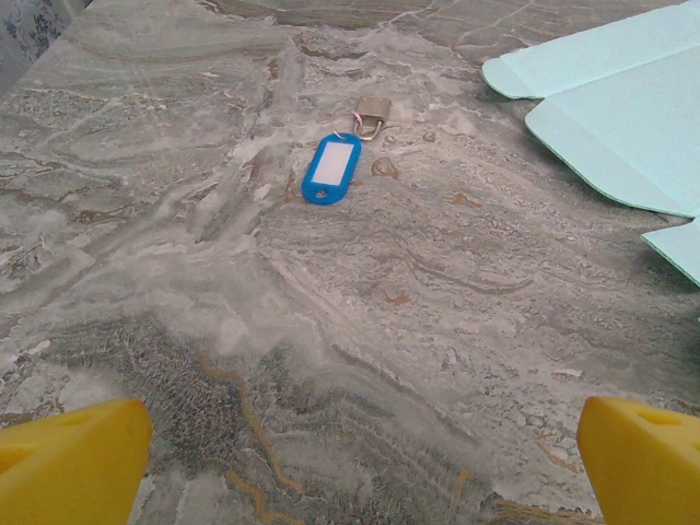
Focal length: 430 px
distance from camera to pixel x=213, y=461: 13.8 centimeters
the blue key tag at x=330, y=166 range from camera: 21.2 centimeters
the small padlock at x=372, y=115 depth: 23.9 centimeters
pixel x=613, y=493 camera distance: 8.2 centimeters
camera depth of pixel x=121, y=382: 15.4 centimeters
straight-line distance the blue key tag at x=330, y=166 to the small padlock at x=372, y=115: 4.9 centimeters
